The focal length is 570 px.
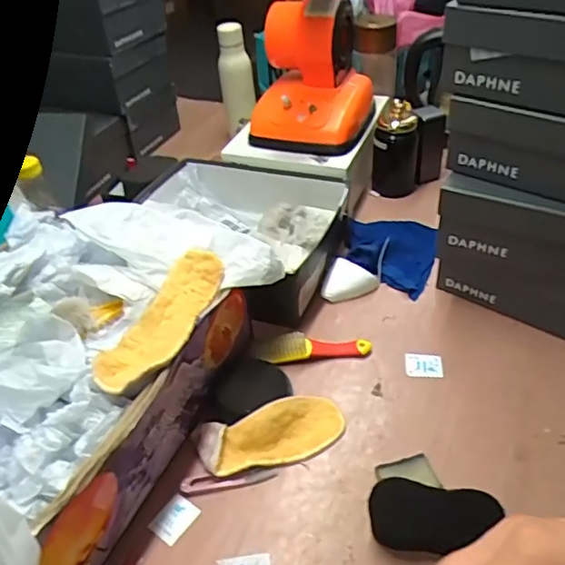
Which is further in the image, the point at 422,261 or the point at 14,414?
the point at 422,261

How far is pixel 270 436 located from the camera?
0.63m

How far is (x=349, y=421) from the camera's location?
0.66 meters

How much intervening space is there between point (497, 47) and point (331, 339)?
395mm

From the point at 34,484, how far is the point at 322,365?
0.36 metres

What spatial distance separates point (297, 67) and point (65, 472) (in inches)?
27.43

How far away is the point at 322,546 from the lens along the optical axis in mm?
558

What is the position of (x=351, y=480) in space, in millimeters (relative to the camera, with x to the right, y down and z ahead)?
(75, 213, 609)

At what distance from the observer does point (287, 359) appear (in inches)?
28.40

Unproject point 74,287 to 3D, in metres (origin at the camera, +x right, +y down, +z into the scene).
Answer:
(-0.236, 0.006, 0.643)

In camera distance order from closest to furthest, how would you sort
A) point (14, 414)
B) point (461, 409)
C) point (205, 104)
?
1. point (14, 414)
2. point (461, 409)
3. point (205, 104)

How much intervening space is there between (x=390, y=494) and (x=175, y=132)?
90.5 cm

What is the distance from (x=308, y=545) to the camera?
560 millimetres

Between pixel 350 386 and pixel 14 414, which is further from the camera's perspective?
pixel 350 386

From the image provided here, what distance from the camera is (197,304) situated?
608 millimetres

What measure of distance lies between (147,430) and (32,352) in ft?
0.44

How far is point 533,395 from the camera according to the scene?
67.3 cm

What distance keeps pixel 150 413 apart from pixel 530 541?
1.285ft

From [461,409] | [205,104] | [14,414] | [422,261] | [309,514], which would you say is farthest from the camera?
[205,104]

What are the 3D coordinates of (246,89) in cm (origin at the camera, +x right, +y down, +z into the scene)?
(-6.9, -37.4, 109.9)

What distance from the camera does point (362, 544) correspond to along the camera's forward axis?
55.7cm

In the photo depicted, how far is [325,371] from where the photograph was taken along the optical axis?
71.1cm

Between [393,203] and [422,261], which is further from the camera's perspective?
[393,203]
